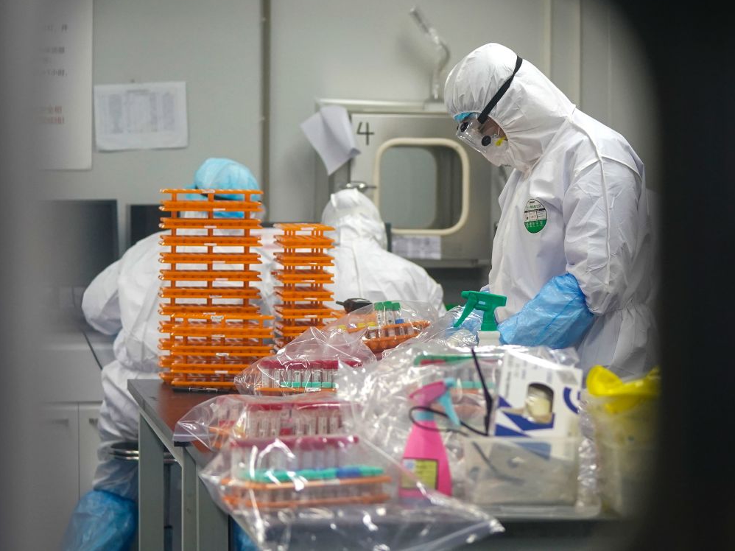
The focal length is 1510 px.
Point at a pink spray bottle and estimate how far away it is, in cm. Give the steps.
Pixel: (428, 442)
Edge pixels: (422, 496), (437, 381)
Size in the image = √((437 − 422)² + (496 − 381)²) = 116 px
Real size ≈ 20.3 cm
Depth = focal length × real size / size in the image = 1510 × 20.3 / 116 = 264.2 cm
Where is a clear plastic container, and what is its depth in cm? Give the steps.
Pixel: (521, 471)
Edge pixels: (457, 476), (577, 472)
Size in the image = √((577 − 457)² + (476 − 472)²) = 120 px
Real size ≈ 20.4 cm
Depth = focal length × real size / size in the image = 1510 × 20.4 / 120 = 256.7 cm
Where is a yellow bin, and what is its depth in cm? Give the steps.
Pixel: (623, 436)
Edge pixels: (619, 377), (625, 515)
Size in the image = √((625 − 619)² + (515 − 377)²) = 138 px
Real size ≈ 23.4 cm
Depth = focal length × real size / size in the image = 1510 × 23.4 / 138 = 256.0 cm
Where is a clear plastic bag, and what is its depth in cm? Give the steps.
Pixel: (333, 496)
Edge pixels: (201, 474), (501, 527)
Size in the image = √((501 − 201)² + (527 − 474)²) = 305 px
Real size ≈ 50.6 cm
Depth = focal length × real size / size in the image = 1510 × 50.6 / 305 = 250.5 cm
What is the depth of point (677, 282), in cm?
205.8
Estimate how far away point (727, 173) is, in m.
2.044
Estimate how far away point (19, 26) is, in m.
1.883
